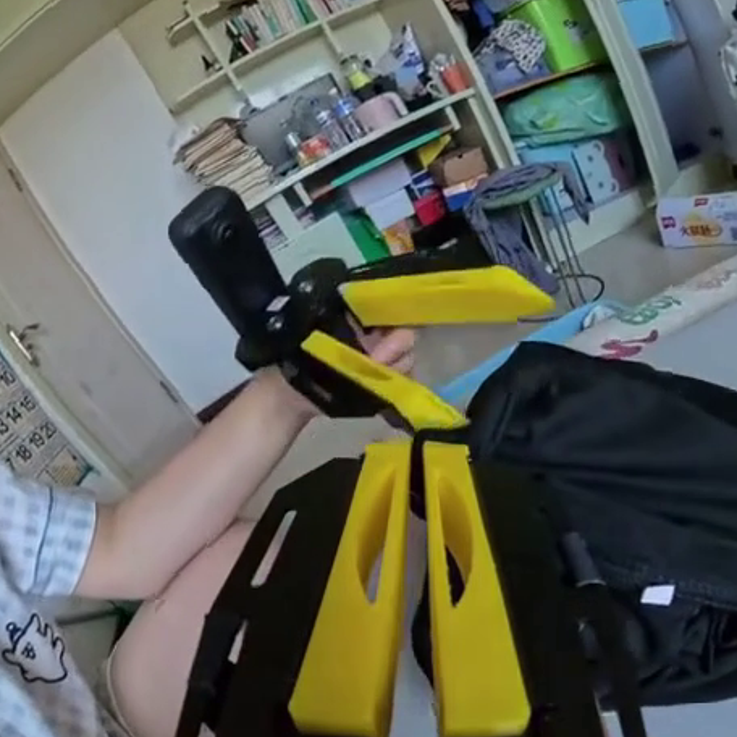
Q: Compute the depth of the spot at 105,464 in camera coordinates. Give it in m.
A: 2.85 m.
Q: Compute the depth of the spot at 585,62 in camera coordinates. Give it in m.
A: 2.64 m.
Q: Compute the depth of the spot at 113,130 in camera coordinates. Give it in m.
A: 3.32 m.
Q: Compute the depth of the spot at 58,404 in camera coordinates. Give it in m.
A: 2.76 m.
